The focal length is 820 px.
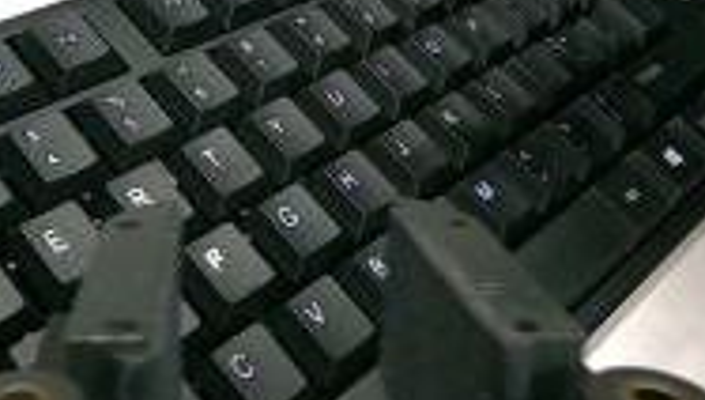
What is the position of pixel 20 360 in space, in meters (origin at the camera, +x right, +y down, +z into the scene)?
(-0.053, 0.026, 0.124)

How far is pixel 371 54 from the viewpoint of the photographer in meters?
0.203

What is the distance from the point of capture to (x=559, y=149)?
21.2cm

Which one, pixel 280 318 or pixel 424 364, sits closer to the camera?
pixel 424 364

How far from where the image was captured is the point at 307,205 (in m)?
0.168

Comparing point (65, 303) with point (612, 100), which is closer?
point (65, 303)

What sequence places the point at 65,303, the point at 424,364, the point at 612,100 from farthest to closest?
the point at 612,100 → the point at 65,303 → the point at 424,364

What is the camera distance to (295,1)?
0.685 feet

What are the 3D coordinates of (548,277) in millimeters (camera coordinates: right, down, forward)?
(41, 17, 186)

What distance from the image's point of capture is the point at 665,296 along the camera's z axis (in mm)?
226

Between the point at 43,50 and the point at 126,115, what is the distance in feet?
0.076

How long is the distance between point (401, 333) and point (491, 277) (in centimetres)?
1.7

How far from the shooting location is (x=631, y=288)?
0.657 ft

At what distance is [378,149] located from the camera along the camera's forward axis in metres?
0.187

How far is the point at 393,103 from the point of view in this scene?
0.198m

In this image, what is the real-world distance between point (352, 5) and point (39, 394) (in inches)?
6.29

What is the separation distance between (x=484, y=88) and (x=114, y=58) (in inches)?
3.68

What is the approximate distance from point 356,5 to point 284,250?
0.260 ft

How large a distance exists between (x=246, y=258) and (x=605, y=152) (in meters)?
0.107

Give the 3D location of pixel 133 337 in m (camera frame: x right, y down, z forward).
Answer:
(-0.020, 0.012, 0.071)

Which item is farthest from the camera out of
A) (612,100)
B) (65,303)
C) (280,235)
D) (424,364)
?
(612,100)

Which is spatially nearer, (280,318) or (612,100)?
(280,318)

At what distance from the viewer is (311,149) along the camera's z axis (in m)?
0.177
